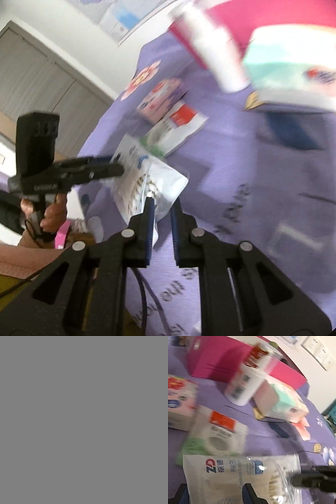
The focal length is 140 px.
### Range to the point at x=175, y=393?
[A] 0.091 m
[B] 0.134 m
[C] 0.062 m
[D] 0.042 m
B

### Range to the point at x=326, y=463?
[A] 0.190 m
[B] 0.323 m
B

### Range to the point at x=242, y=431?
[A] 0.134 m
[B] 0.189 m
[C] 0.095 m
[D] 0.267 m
B

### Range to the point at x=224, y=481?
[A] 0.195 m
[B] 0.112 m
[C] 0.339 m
B

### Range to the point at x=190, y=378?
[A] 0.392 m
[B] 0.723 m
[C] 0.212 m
C

